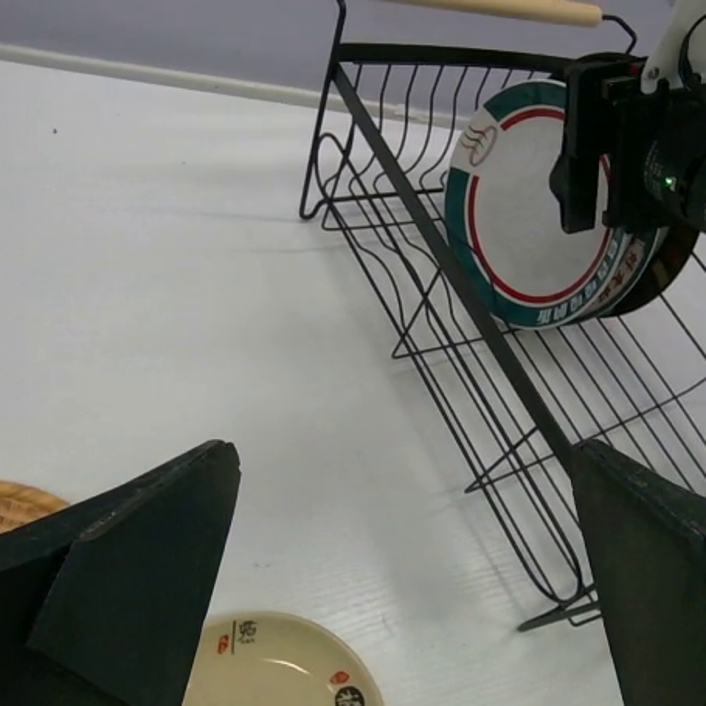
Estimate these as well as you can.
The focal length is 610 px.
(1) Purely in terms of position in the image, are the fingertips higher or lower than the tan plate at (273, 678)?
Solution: higher
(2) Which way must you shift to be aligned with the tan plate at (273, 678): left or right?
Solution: left
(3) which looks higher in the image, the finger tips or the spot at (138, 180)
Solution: the spot at (138, 180)
